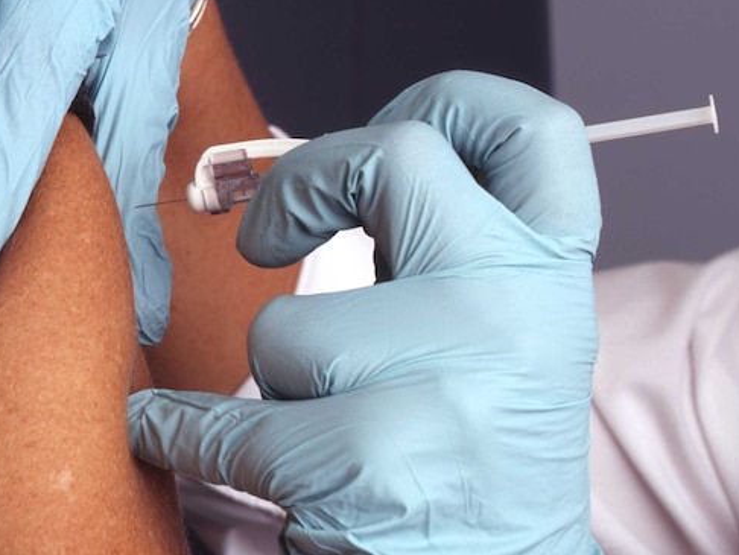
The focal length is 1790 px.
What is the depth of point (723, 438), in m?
0.524
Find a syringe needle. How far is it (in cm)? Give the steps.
Position in the image: (277, 146)
Opposite edges: (136, 206), (715, 114)
Size in pixels = √((715 − 136)² + (206 − 114)²) = 586 px
Real size ≈ 15.2 cm
Depth = focal length × real size ÷ size in pixels = 1790 × 15.2 ÷ 586 = 46.4 cm
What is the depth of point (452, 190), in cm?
41.9
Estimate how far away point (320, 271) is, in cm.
60.1
